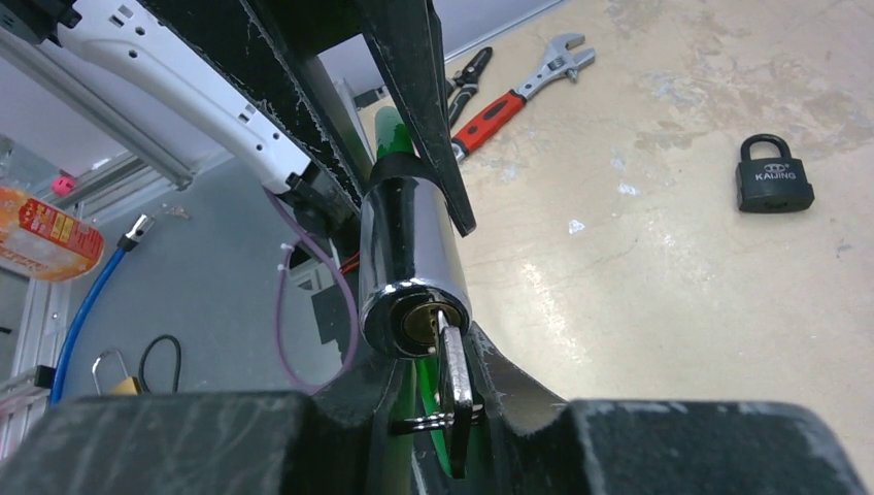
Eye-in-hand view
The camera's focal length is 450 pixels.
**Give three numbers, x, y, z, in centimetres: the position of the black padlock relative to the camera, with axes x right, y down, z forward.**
(30.7, -6.8, 41.1)

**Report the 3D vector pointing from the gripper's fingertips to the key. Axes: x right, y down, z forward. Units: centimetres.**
(0.3, -0.6, -6.2)

